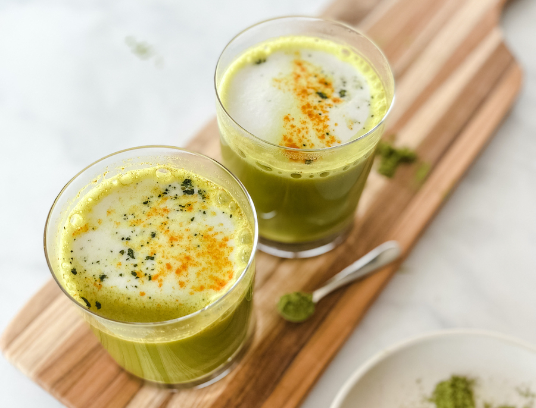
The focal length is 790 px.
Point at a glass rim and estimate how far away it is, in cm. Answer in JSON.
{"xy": [186, 316], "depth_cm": 30.2}
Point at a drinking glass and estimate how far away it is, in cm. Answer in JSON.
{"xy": [295, 173], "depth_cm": 35.8}
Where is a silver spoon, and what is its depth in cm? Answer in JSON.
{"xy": [345, 276], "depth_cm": 40.6}
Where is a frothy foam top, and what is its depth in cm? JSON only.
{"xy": [153, 246], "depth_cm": 33.2}
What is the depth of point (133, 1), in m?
0.524
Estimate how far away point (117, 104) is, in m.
0.475
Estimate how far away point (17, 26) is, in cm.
50.6
